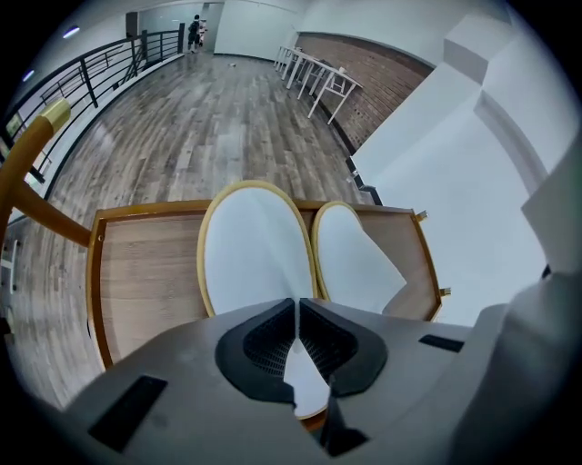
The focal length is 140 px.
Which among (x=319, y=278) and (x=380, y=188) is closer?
(x=319, y=278)

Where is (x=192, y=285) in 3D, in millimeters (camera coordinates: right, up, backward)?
(-98, -52, -112)

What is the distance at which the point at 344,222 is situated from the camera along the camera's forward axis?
6.91 inches

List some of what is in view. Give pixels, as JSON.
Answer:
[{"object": "wooden tray", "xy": [145, 273]}, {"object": "curved wooden rail", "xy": [28, 163]}]

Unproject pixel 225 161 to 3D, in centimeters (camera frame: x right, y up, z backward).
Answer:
(-53.0, 55.0, -93.4)

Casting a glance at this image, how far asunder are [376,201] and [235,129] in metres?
1.633

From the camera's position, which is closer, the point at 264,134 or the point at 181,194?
the point at 181,194

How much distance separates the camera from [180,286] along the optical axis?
0.107 m

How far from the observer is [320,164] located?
1301mm

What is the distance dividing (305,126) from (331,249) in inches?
75.78

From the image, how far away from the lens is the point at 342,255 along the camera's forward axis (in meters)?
0.156

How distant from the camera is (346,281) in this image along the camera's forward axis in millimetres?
149

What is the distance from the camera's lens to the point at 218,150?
3.105 ft

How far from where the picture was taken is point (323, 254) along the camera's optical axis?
0.160 m

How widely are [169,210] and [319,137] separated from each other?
186.7 cm

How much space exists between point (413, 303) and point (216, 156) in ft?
4.358

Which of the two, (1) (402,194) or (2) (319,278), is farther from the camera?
(1) (402,194)

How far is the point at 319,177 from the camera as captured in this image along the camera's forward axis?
1223 mm
